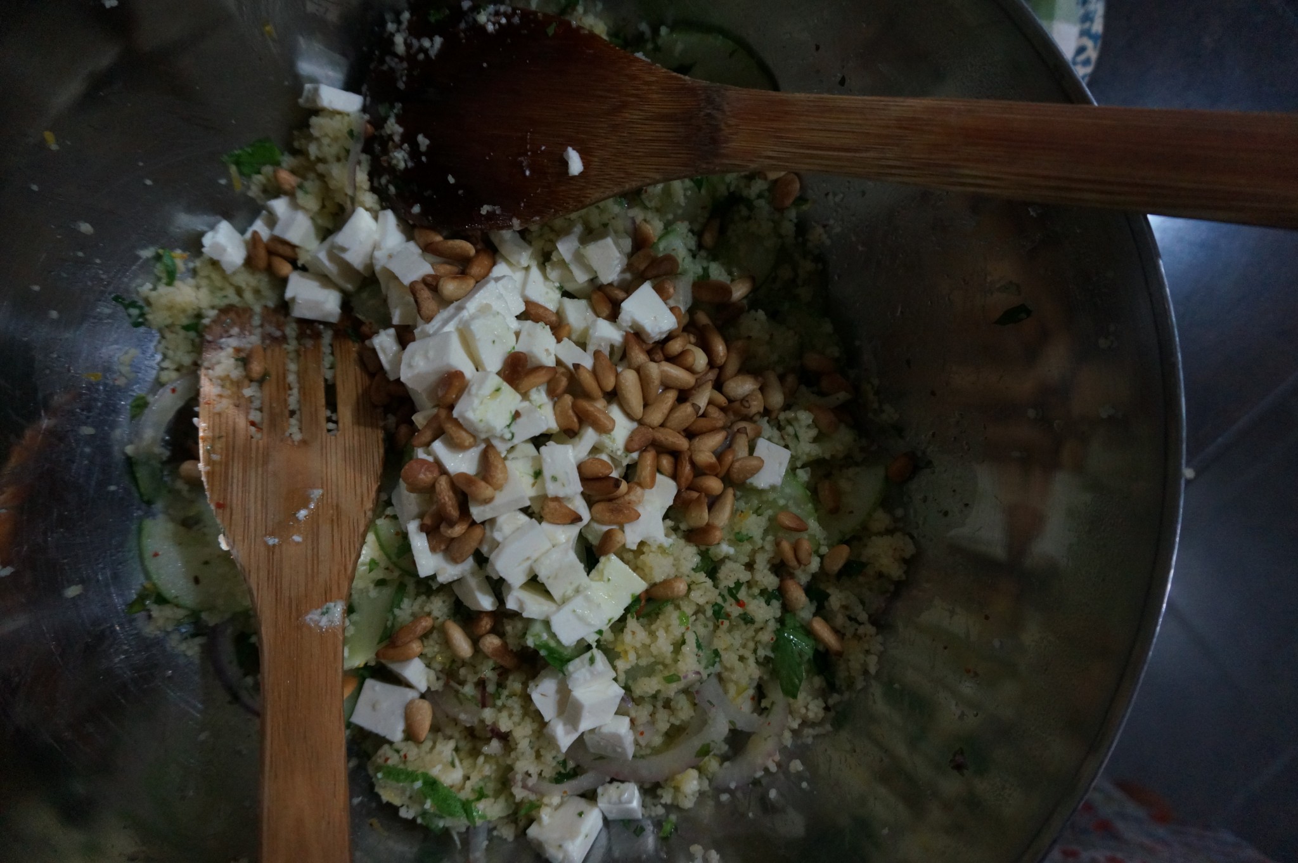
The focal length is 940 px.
Input: What gripper opening do I need for the green herb leaf near column 792, row 654? Use centimeters. Digits only.
Output: 1.3
Input: I'd like to know the width of the sliced red onion near column 757, row 745. Use centimeters. Digits only.
Output: 1.0
Input: The white cheese cube near column 434, row 363, length end to end? Use centimeters. Digits only.
Output: 2.1
Input: Is the green herb leaf near column 792, row 654 or the cucumber slice near column 369, row 603 the larger object?
Output: cucumber slice
